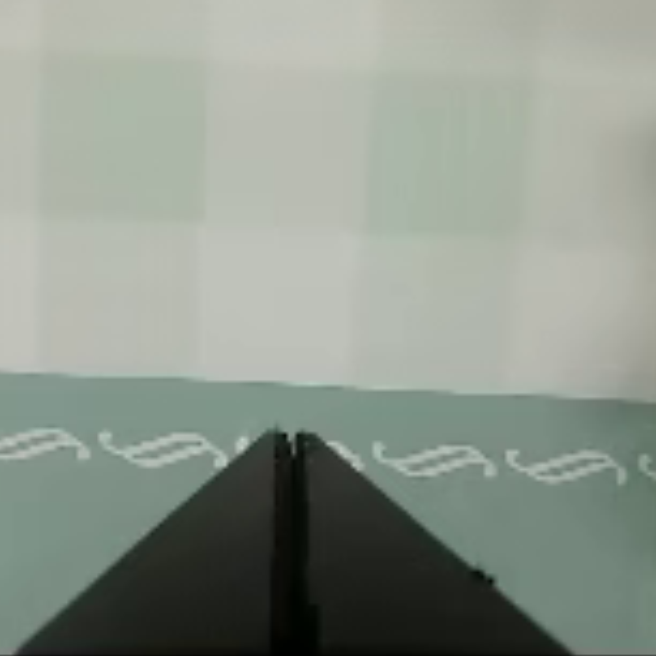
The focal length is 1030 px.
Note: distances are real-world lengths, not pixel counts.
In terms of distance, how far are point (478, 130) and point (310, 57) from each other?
0.044 m

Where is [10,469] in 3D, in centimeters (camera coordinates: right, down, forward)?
(-8.1, 3.6, 26.3)

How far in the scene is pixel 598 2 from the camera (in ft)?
0.808

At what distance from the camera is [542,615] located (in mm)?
281

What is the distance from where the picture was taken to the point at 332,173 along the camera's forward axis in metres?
0.252

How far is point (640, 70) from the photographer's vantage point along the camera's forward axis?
251 mm

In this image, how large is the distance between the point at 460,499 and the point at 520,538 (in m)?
0.020

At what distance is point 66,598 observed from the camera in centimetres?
27.2

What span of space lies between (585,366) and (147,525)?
0.121 meters

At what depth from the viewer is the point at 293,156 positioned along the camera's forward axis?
0.250 metres

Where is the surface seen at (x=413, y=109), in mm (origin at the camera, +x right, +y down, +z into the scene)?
(21, -53, 250)

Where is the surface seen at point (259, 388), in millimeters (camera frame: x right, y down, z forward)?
(-17, 15, 263)

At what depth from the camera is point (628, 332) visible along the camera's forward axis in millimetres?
266

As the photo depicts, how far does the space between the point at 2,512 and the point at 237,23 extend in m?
0.137

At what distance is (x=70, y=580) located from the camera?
0.271 meters

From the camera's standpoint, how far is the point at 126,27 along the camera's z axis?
24.1cm

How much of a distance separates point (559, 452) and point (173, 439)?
0.101m

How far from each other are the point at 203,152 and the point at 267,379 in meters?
0.059
